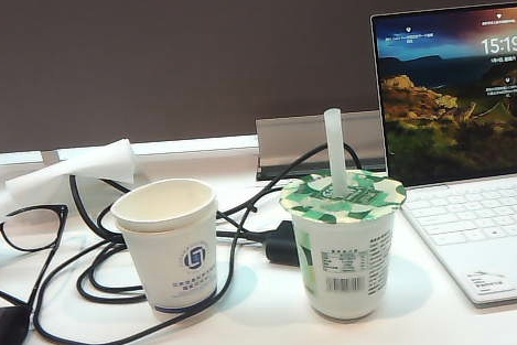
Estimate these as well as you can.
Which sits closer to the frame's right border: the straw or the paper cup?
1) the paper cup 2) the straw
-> 2
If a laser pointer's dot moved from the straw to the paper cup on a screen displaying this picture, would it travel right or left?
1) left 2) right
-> 1
